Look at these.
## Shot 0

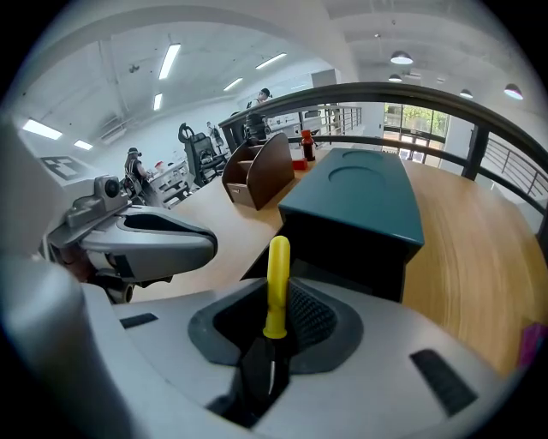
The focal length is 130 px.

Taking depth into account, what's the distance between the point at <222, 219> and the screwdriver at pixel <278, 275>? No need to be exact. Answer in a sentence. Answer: The screwdriver at pixel <278, 275> lies at a distance from the point at <222, 219> of about 9 in.
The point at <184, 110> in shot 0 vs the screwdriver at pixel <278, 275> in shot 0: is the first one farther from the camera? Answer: yep
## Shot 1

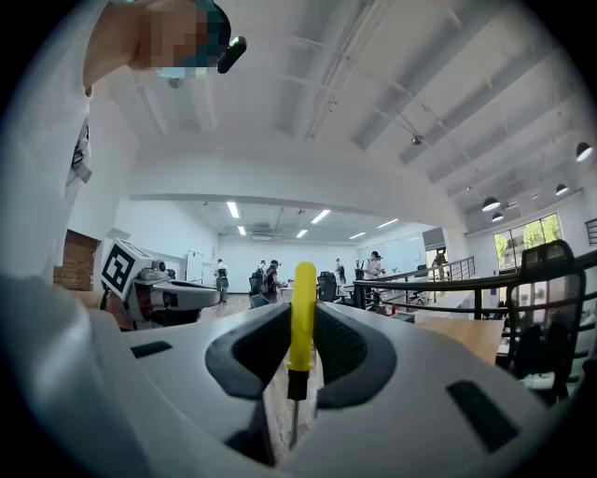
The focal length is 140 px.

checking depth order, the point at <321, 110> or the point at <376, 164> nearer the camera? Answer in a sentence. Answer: Comparing the point at <321, 110> and the point at <376, 164>, the smaller distance from the camera belongs to the point at <321, 110>.
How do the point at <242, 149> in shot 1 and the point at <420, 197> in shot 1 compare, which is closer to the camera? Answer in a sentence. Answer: The point at <242, 149> in shot 1 and the point at <420, 197> in shot 1 differ in depth, and the closer of them is the point at <242, 149> in shot 1.
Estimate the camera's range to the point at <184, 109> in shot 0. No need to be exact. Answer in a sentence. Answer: The camera is separated from the point at <184, 109> in shot 0 by 147 in.
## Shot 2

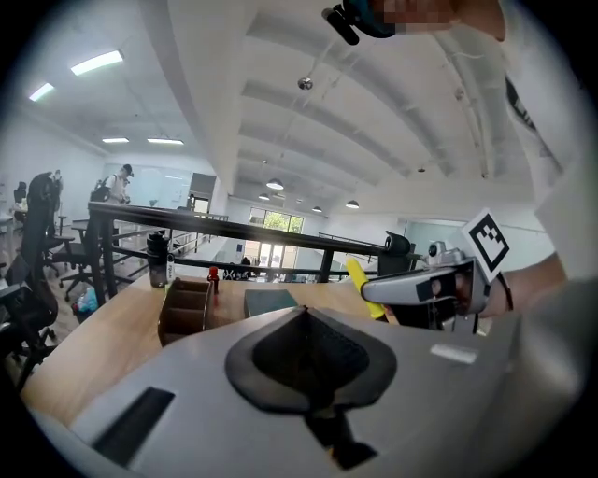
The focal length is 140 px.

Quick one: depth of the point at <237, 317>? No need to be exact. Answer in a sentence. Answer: From the lens, the point at <237, 317> is about 15 in away.
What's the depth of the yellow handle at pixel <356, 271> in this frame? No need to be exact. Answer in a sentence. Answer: The estimated depth of the yellow handle at pixel <356, 271> from the camera is 7 in.
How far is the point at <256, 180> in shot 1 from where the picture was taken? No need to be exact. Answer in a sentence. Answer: The point at <256, 180> in shot 1 sits 71 in from the camera.
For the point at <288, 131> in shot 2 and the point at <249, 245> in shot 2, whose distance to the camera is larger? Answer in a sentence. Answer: Comparing the point at <288, 131> in shot 2 with the point at <249, 245> in shot 2, the object at greater depth is the point at <249, 245> in shot 2.
